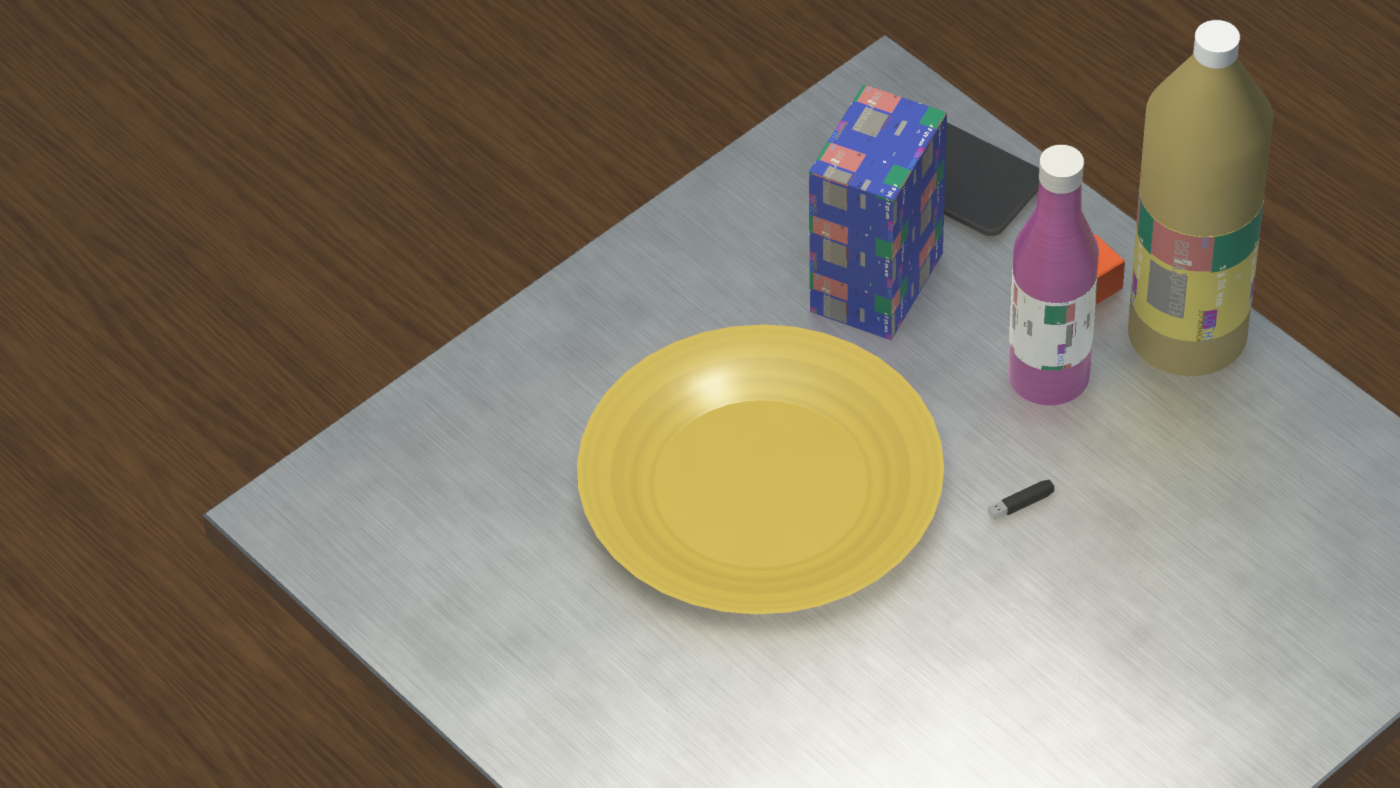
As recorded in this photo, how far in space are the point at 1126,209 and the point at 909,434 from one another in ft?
4.715

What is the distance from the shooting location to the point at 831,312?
3.094 m

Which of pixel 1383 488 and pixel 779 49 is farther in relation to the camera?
pixel 779 49

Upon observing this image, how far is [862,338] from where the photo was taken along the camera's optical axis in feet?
10.136

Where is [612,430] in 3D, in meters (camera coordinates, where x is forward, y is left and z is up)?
(3.019, 0.063, -0.026)

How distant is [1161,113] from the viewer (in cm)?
288.9

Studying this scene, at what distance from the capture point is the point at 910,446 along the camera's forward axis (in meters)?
3.004

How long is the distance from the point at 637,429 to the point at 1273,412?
1.510ft

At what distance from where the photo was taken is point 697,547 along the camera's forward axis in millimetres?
2968

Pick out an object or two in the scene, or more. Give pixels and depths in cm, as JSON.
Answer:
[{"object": "plate", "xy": [760, 469], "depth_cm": 301.0}, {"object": "box", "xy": [877, 211], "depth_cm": 298.3}]

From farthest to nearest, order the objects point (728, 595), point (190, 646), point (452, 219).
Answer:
point (452, 219) > point (190, 646) > point (728, 595)

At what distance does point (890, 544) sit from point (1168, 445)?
0.742 ft

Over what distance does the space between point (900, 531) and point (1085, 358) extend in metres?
0.195

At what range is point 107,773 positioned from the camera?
3.984 metres

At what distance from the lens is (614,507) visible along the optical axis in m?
2.977

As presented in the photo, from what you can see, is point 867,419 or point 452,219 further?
point 452,219

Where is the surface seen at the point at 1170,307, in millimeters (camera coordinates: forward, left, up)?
(3006, -337, 62)

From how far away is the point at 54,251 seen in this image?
440.0 centimetres
